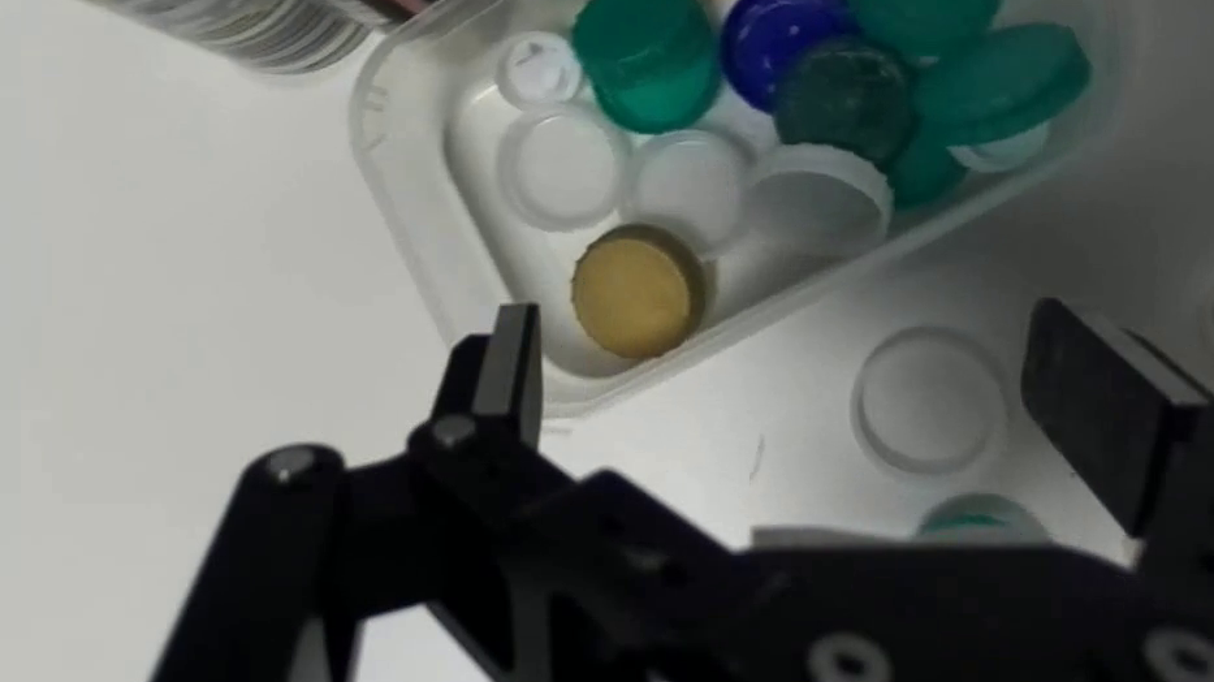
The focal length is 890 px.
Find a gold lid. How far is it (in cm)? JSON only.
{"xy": [639, 280], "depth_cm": 25.3}
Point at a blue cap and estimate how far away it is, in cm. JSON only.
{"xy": [789, 13], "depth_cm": 25.4}
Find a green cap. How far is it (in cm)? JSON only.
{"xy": [1009, 81], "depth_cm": 21.6}
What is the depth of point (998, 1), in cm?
23.8
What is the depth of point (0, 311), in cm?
32.9
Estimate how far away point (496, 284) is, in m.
0.282
